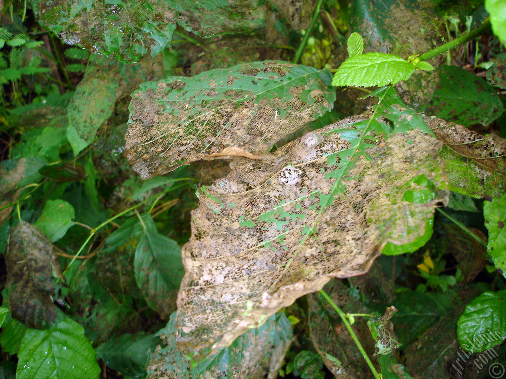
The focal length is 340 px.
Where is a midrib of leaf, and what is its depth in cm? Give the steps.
Pixel: (338, 182)
Endpoints: (271, 288), (383, 93)
Size in pixels = sqrt((383 - 271)^2 + (288 - 93)^2) = 225 px
True size ≈ 8.5 cm
Depth = focal length * true size / size in pixels = 340 * 8.5 / 225 = 12.8 cm
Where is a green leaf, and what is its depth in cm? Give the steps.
Pixel: (222, 113)
Endpoints: (125, 137), (330, 84)
Size in pixels = sqrt((330 - 125)^2 + (137 - 84)^2) = 212 px
True size ≈ 8.4 cm
Depth = focal length * true size / size in pixels = 340 * 8.4 / 212 = 13.5 cm
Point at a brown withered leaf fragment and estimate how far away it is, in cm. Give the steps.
Pixel: (294, 229)
Endpoints: (179, 303), (432, 138)
Size in pixels = sqrt((432 - 179)^2 + (303 - 138)^2) = 302 px
True size ≈ 11.8 cm
Depth = focal length * true size / size in pixels = 340 * 11.8 / 302 = 13.3 cm
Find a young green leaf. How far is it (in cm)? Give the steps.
Pixel: (158, 268)
Endpoints: (150, 216), (164, 316)
Size in pixels = sqrt((164 - 150)^2 + (316 - 216)^2) = 101 px
True size ≈ 5.5 cm
Depth = focal length * true size / size in pixels = 340 * 5.5 / 101 = 18.5 cm
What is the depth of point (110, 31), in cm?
14.3
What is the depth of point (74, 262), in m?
0.224
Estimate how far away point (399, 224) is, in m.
0.138
